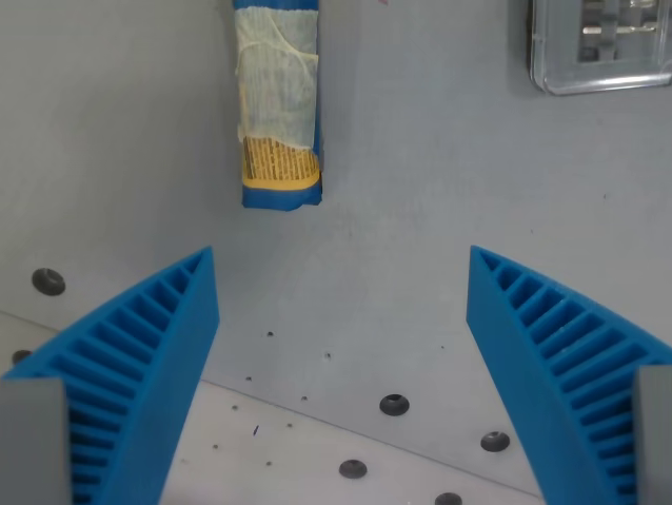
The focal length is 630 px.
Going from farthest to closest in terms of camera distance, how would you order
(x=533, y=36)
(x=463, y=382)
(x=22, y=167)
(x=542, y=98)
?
(x=463, y=382) > (x=22, y=167) > (x=542, y=98) > (x=533, y=36)

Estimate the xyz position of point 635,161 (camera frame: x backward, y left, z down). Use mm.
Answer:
(-308, -144, -44)

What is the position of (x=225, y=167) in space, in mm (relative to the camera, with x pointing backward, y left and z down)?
(-315, 55, -42)

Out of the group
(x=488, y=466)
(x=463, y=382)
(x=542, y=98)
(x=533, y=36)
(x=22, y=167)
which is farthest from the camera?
(x=488, y=466)

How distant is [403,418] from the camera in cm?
39.3

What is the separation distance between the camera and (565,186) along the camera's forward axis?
315mm

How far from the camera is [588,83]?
0.270 m

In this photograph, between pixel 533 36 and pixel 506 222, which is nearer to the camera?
pixel 533 36

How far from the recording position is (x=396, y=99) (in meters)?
0.296

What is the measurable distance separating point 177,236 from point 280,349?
90mm

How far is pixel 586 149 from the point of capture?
305mm

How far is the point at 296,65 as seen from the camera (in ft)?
0.851

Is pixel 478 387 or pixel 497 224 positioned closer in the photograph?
pixel 497 224

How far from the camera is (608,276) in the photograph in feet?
1.115

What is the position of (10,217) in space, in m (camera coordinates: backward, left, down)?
(-0.332, 0.169, -0.018)

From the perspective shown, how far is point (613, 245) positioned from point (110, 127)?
0.259m

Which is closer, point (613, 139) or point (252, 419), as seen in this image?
point (613, 139)

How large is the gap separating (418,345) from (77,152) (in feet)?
0.684

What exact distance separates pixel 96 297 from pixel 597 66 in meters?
0.278

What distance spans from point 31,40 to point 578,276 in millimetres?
292

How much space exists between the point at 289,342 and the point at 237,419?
0.069 metres

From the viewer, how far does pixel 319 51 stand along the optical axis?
0.287 m

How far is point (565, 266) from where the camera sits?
337 mm
